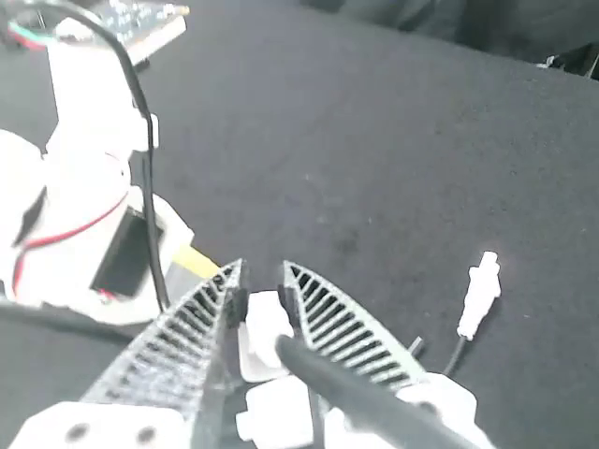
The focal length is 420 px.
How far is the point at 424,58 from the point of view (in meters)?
0.416

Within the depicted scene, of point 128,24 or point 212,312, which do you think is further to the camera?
point 128,24

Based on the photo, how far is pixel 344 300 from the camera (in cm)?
10.8

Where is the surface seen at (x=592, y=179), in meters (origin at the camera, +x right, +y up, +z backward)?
(0.209, 0.027, -0.299)

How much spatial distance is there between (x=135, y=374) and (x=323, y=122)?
0.320m

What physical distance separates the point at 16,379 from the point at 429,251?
10.87 inches

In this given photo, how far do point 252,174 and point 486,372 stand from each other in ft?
0.716

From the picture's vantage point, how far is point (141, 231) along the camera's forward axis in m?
0.175

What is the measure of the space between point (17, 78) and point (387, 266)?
0.498 meters

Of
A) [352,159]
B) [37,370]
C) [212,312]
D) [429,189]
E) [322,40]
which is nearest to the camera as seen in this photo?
[212,312]

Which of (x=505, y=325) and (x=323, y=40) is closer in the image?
(x=505, y=325)

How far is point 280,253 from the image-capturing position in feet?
0.975

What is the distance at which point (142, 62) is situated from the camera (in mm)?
488

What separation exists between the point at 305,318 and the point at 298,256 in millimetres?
189

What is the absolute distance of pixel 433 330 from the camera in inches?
9.77

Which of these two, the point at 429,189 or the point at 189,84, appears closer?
the point at 429,189

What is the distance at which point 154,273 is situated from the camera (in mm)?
173

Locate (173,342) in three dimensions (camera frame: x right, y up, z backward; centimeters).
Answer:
(-2.7, -2.8, -9.4)

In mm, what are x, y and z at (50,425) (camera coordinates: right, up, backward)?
(-41, -35, -71)

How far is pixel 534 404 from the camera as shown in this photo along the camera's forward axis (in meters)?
0.217

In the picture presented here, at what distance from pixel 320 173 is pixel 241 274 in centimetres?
22.6

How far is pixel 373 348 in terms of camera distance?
0.092 meters

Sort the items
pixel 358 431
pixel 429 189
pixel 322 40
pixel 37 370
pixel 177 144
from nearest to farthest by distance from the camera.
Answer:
pixel 358 431
pixel 37 370
pixel 429 189
pixel 177 144
pixel 322 40
